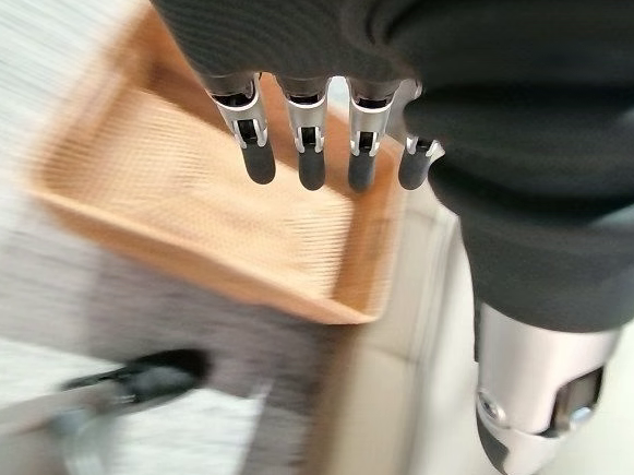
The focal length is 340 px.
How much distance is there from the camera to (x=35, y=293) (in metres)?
0.48

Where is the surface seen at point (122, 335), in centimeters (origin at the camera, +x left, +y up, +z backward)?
(28.5, -14.5, -50.9)

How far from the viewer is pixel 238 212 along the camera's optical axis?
0.52m

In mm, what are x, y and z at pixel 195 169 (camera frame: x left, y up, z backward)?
(175, 97, -511)

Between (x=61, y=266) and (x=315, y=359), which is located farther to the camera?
(x=315, y=359)

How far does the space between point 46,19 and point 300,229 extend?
0.54 metres

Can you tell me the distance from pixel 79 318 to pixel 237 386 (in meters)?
0.25

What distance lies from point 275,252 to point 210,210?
0.372ft

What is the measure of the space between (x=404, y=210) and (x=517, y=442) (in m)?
0.48

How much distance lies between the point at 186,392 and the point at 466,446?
39.3cm

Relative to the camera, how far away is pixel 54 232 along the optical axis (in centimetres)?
50.8

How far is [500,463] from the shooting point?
8.7 cm

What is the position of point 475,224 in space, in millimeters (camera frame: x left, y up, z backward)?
(-31, 2, -65)

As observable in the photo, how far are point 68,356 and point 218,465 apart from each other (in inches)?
10.64

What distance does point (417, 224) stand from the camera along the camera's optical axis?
540 millimetres

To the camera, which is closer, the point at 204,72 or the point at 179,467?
the point at 204,72

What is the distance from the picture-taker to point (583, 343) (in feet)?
0.20

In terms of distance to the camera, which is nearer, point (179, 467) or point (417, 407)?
point (417, 407)

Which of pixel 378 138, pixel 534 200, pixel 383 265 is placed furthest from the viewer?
pixel 383 265

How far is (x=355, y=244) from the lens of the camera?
567 mm

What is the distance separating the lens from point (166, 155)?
497mm

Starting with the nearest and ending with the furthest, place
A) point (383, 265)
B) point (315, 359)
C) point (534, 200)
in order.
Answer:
point (534, 200) → point (383, 265) → point (315, 359)

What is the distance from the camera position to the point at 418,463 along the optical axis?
37.5cm
